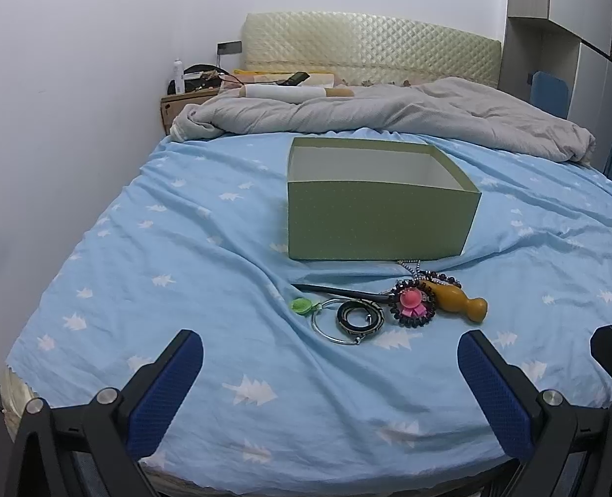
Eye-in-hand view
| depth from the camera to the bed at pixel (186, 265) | 372 mm |
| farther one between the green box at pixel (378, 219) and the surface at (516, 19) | the surface at (516, 19) |
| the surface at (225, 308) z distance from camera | 316 mm |
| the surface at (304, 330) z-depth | 285 mm |
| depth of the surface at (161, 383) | 78 mm |
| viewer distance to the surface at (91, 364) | 244 mm |
